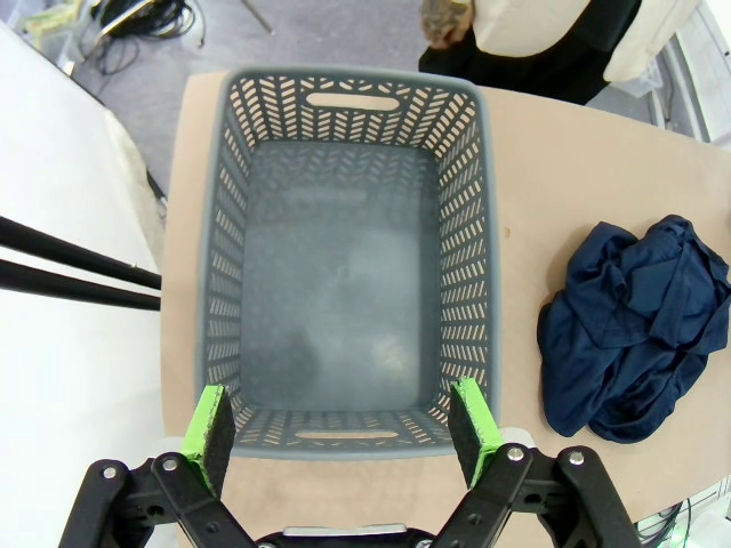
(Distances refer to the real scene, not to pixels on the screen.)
Operator: Distance from the spot at (292,255) to the spot at (687,179)?
Robot: 23.7 inches
Operator: Depth of the spot at (540,230) from the viewer?
Robot: 17.9 inches
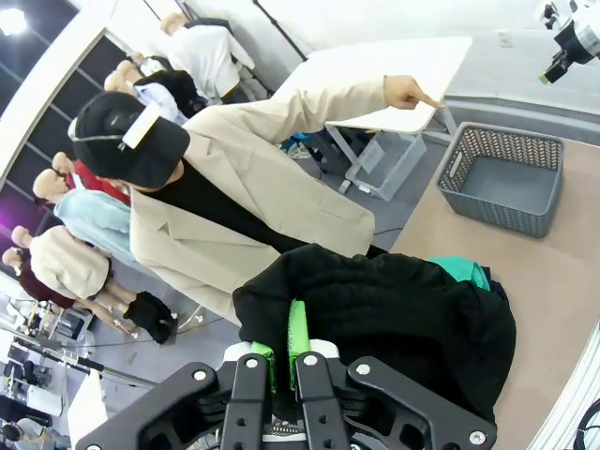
Operator: Distance from the spot at (284,170) to the spot at (558,147)?
Robot: 26.9 inches
Operator: Depth of the spot at (243,140) from the viewer?
Robot: 29.9 inches
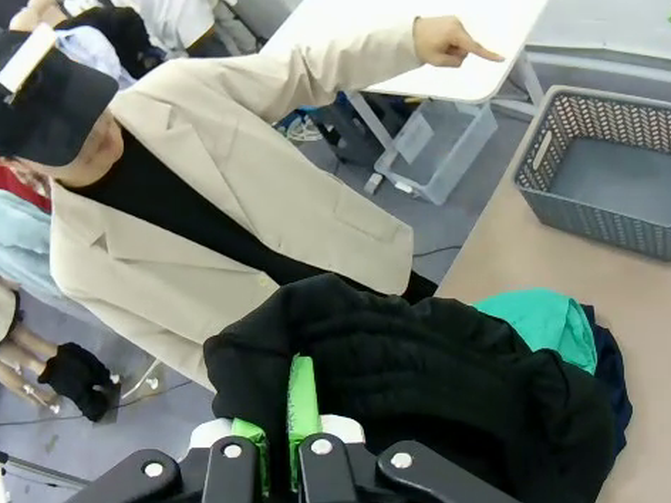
Operator: Distance from the spot at (550,303) to the spot at (489,159)?
Robot: 64.1 inches
Operator: Depth of the spot at (223,39) from the viewer?
Robot: 131.1 inches
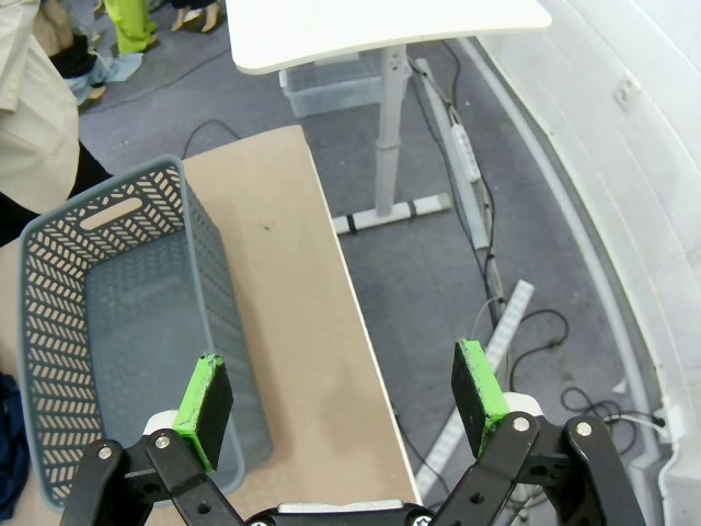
Operator: Distance from the spot at (386,231) to the spot at (238,453)?
Robot: 47.9 inches
Operator: Depth of the spot at (343,148) from the viewer?
Robot: 60.8 inches
